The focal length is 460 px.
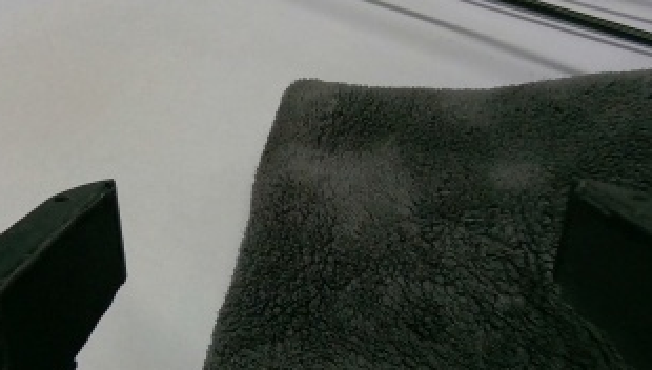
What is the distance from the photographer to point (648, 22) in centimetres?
18.9

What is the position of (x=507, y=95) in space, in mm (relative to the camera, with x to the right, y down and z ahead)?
(58, -29, 148)

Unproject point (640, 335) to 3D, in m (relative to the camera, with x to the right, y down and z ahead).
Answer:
(0.049, 0.024, 0.076)

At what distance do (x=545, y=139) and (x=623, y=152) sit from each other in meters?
0.02

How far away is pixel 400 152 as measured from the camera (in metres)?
0.15

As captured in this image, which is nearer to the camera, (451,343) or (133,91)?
(451,343)

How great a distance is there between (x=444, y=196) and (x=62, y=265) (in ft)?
0.34

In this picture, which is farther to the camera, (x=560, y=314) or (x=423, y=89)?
(x=423, y=89)

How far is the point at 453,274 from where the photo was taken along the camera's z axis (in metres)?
0.12

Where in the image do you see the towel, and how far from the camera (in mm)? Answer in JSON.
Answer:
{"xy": [440, 259], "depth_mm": 128}

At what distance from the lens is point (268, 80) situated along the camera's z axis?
8.05 inches

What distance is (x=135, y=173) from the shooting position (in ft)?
0.61

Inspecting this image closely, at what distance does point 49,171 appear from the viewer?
0.19 meters

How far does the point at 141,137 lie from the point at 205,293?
84mm

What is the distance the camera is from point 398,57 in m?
0.20

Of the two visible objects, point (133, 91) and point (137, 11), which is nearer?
point (133, 91)

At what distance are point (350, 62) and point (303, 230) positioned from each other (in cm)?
9.8

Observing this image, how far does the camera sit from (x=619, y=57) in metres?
0.18
